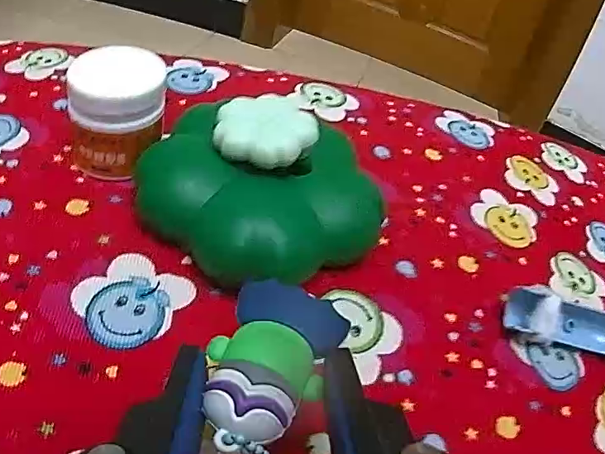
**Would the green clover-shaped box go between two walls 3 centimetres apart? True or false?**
false

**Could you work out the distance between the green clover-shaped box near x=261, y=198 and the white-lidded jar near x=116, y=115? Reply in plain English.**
The actual distance between the green clover-shaped box and the white-lidded jar is close to 6.3 centimetres.

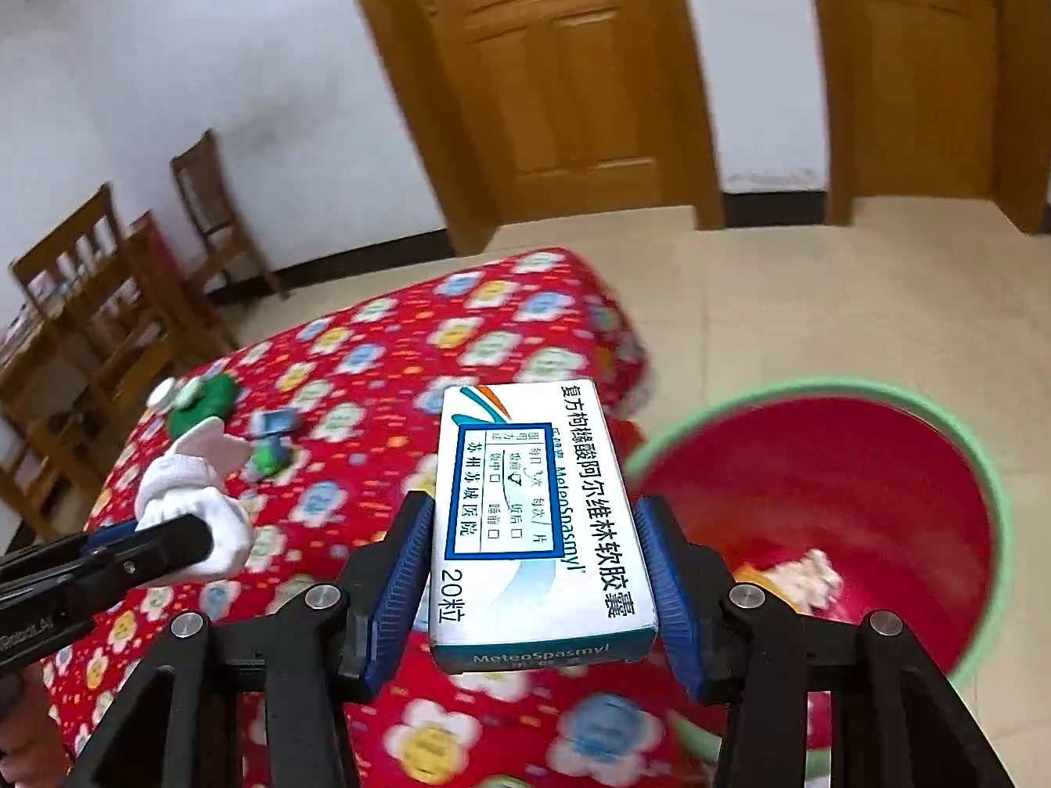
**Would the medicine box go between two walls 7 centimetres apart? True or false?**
true

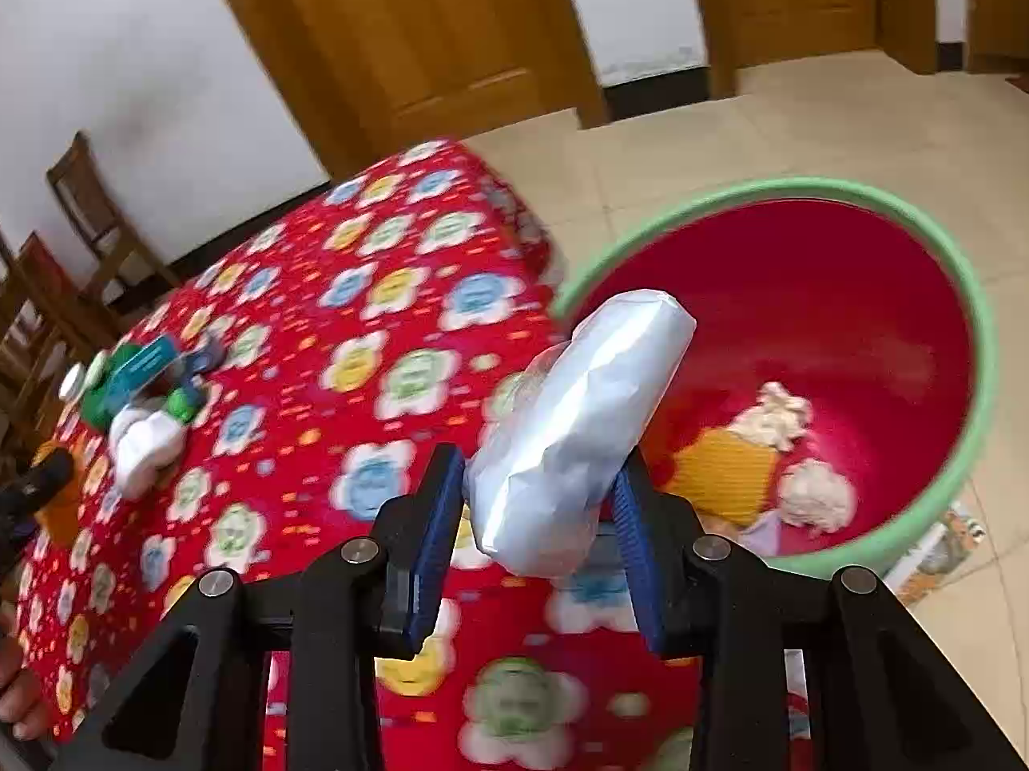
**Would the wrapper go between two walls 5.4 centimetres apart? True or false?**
true

